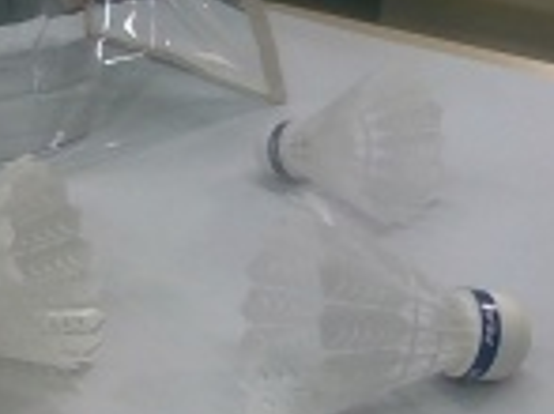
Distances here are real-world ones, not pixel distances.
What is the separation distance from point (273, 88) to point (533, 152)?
0.480 ft

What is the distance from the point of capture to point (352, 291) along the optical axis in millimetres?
195

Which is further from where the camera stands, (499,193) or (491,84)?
(491,84)

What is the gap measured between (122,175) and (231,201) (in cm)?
5.8

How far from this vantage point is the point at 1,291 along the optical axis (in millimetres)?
221

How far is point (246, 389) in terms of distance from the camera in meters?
0.232

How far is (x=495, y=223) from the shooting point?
33.0cm

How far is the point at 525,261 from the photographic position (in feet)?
0.990

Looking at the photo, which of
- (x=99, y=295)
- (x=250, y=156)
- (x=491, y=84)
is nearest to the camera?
(x=99, y=295)

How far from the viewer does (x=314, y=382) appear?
0.196 metres

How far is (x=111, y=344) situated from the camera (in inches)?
10.02

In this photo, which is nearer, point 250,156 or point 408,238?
point 408,238

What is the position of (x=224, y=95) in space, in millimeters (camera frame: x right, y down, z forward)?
(-30, -63, 477)

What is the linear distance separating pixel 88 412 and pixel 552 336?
0.474 feet

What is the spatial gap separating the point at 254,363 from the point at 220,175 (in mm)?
146

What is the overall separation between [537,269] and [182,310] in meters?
0.128

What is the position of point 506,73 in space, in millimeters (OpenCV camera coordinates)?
(144, -83, 518)

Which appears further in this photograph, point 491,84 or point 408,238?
point 491,84

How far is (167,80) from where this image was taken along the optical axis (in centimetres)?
50.1

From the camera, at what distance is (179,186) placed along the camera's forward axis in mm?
363

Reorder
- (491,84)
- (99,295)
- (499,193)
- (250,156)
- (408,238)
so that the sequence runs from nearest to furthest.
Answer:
(99,295) → (408,238) → (499,193) → (250,156) → (491,84)

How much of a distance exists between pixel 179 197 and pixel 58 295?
0.310 ft

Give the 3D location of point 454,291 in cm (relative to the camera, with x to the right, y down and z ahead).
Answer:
(5.0, 2.4, 23.1)
